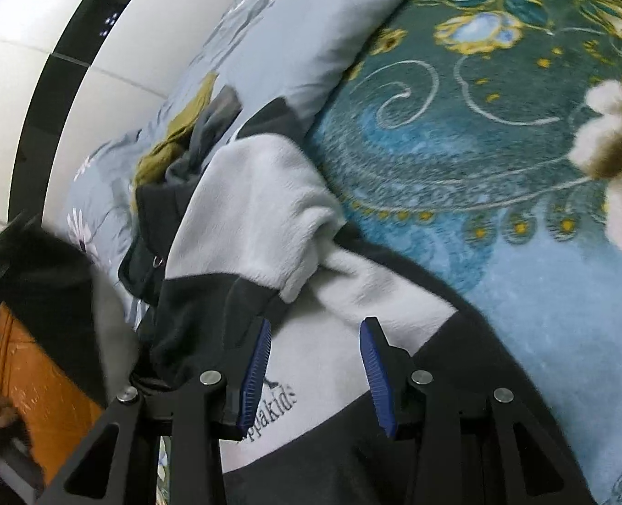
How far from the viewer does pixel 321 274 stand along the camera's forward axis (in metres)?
0.18

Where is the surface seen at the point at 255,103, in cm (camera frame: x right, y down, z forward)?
(-6.7, -17.8, 29.9)

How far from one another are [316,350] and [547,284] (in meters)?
0.16

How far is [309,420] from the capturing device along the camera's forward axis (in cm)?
18.6

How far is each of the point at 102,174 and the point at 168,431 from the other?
964 mm

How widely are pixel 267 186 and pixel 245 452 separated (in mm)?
255

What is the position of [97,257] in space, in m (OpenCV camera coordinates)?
(-0.641, 0.015, 0.669)

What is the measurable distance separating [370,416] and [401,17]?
0.37m

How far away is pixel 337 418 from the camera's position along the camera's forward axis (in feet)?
0.55

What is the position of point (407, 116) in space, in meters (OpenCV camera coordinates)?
(0.075, -0.105, 0.192)

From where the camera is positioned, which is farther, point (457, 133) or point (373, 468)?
point (457, 133)

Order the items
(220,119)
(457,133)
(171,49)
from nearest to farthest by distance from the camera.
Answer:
1. (457,133)
2. (220,119)
3. (171,49)

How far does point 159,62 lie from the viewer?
1074 mm

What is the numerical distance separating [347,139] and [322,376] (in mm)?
196

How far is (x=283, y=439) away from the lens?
199 millimetres

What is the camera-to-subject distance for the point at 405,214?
0.18 meters

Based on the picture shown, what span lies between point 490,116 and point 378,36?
17.6 cm

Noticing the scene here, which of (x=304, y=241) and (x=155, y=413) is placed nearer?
(x=155, y=413)

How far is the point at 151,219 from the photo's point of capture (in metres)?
0.28

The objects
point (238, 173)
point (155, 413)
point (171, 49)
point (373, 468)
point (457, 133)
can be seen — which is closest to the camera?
point (155, 413)

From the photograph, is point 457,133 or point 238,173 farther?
point 238,173

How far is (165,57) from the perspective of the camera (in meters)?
1.07

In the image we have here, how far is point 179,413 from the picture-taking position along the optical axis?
2.39 inches
